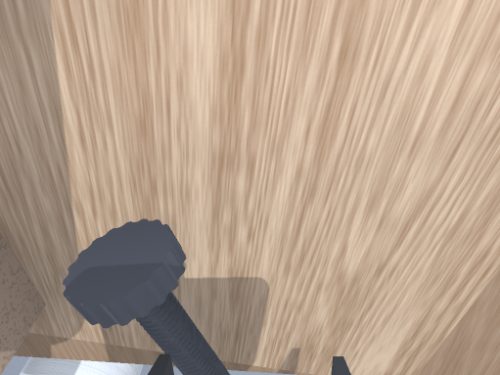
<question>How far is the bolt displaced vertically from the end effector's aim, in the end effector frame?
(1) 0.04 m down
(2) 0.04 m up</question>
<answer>2</answer>
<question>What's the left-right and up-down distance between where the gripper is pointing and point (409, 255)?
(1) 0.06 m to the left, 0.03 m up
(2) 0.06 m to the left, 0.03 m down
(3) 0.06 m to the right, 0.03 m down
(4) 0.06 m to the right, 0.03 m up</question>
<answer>4</answer>
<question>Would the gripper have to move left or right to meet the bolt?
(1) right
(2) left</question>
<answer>2</answer>
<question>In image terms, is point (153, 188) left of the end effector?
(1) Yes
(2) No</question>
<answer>1</answer>
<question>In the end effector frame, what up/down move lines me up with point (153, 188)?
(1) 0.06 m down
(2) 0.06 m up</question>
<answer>2</answer>
